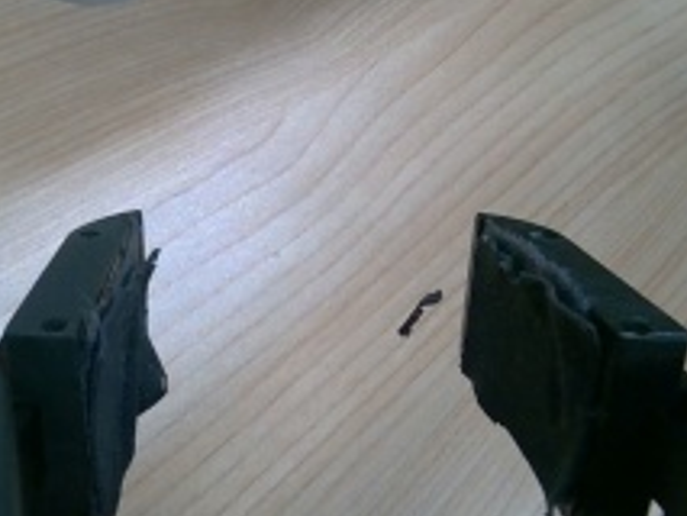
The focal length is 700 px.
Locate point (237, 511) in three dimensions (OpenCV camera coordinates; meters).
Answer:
(-0.023, 0.055, 0.149)

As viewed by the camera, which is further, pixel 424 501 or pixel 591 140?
pixel 591 140

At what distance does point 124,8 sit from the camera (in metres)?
0.189

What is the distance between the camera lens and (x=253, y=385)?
0.162m

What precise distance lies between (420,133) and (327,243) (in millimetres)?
51

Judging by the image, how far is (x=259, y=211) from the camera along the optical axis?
0.594ft

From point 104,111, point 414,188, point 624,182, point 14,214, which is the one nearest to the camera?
point 14,214

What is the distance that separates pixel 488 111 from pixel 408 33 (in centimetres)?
3.5

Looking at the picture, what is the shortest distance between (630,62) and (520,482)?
163mm

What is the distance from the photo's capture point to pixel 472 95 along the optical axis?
0.229 m

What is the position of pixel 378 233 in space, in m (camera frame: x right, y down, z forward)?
(0.009, -0.007, 0.193)

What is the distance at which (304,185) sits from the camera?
0.190m

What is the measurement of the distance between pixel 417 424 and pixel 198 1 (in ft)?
0.434

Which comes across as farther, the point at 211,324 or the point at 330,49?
the point at 330,49

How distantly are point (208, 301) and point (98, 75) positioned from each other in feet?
0.222

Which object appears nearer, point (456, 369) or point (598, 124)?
point (456, 369)

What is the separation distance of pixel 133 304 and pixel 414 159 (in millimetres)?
132

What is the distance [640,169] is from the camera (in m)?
0.246

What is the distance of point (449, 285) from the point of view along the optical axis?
196 mm

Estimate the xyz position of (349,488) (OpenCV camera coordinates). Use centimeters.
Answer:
(0.1, 5.3, 16.2)

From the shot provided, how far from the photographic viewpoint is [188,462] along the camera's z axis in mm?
149

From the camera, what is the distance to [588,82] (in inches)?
10.00

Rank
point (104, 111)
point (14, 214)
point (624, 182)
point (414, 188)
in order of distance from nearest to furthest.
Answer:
point (14, 214), point (104, 111), point (414, 188), point (624, 182)
